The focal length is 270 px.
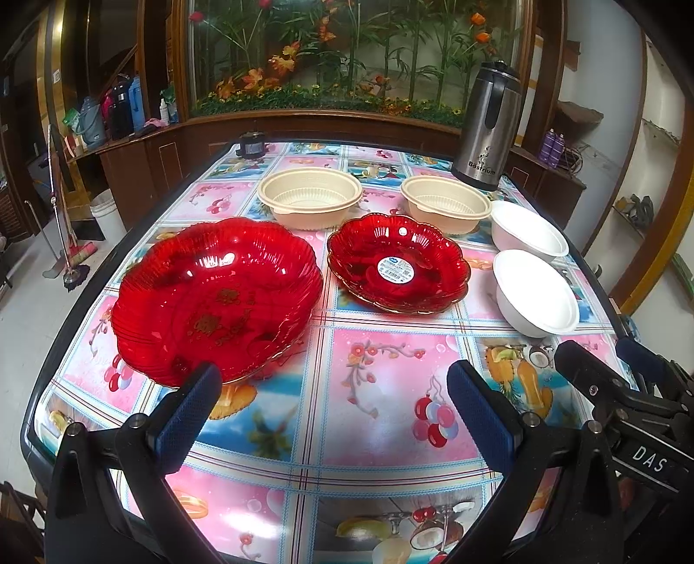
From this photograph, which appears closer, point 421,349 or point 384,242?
point 421,349

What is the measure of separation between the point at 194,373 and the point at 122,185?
176.7 centimetres

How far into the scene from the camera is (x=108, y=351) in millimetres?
201

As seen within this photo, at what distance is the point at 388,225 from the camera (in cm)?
33.5

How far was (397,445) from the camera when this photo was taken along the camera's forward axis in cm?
17.1

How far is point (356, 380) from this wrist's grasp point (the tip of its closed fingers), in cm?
9.5

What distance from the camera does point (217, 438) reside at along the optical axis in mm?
164

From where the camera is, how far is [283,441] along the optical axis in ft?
0.56

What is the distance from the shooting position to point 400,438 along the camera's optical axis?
0.574 feet

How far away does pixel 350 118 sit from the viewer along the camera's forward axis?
112.6 centimetres

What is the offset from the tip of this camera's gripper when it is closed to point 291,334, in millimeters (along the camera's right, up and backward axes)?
(-31, -2, -62)

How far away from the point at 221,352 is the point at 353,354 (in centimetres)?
11.7

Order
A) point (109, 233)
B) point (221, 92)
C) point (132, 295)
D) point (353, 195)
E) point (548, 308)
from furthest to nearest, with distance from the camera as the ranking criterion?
1. point (109, 233)
2. point (221, 92)
3. point (353, 195)
4. point (548, 308)
5. point (132, 295)

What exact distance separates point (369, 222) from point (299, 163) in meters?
0.29

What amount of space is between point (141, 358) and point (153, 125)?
1.54m

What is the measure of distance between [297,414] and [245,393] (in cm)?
4.6

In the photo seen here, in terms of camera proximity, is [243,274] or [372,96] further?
[372,96]

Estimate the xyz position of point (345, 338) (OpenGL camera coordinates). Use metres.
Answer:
(0.010, -0.049, -0.241)

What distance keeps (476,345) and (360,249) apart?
17.4 cm

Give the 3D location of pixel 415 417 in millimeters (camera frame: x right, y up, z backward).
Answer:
(65, -106, -188)

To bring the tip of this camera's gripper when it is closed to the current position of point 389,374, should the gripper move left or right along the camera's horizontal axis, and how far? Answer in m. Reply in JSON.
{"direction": "right", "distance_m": 0.048}

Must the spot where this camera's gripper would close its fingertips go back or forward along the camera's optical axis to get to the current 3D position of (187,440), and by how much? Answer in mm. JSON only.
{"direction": "back", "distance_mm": 62}

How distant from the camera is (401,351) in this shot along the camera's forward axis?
234mm

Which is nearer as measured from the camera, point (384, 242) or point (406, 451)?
point (406, 451)

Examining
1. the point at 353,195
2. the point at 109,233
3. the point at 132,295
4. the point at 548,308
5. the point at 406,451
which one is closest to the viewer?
the point at 406,451

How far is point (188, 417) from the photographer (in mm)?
73

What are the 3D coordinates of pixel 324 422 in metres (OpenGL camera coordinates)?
(-0.007, -0.105, -0.184)
